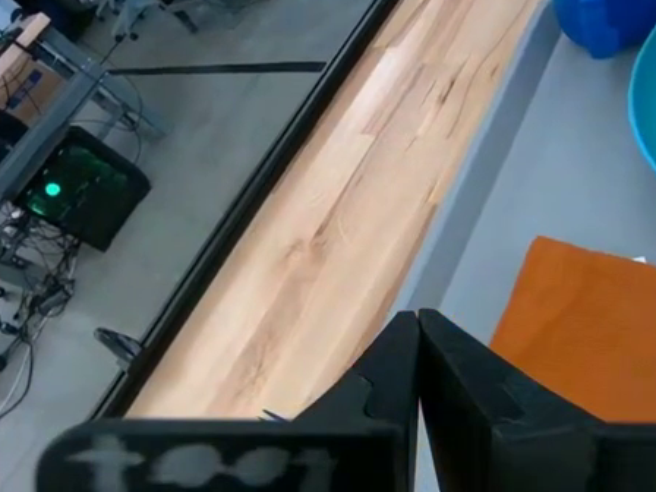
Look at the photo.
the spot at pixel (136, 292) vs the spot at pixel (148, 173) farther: The spot at pixel (148, 173).
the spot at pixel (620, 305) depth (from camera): 0.2 m.
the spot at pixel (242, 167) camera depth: 2.4 m.
